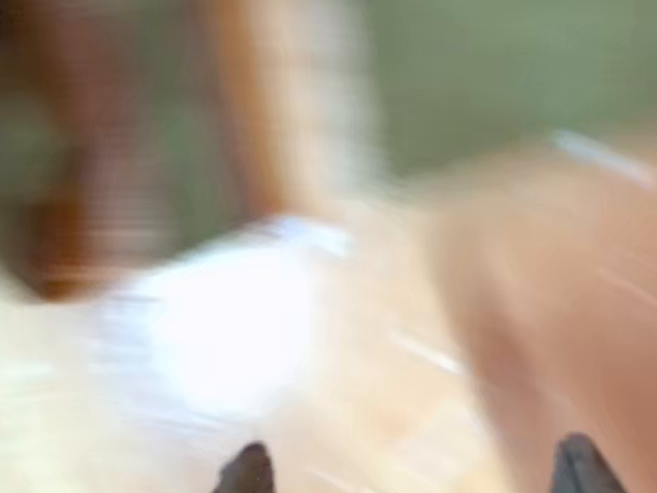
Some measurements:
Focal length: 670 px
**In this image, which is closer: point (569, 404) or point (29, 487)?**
Point (569, 404).

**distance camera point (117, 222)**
Roughly 15.9 centimeters.

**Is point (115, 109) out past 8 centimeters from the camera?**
yes

